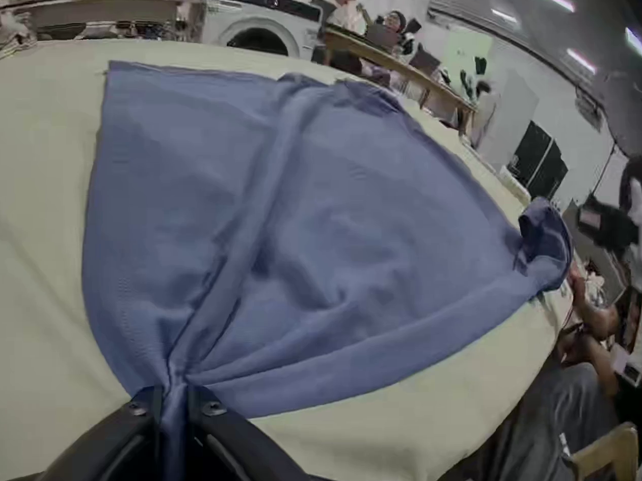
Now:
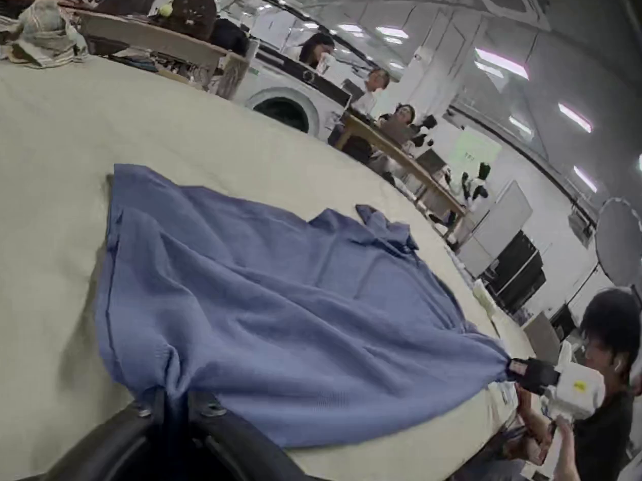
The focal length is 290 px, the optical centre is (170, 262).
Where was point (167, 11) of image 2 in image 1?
out of view
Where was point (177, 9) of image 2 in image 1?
out of view
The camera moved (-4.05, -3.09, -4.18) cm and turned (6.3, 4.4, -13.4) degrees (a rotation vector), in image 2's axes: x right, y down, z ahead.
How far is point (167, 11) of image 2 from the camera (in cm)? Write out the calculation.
Same point in image 1: out of view, so can't triangulate
Depth by eye ≈ 102.2 cm
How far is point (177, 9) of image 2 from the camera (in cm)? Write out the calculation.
Same point in image 1: out of view, so can't triangulate
Depth by eye ≈ 100.1 cm
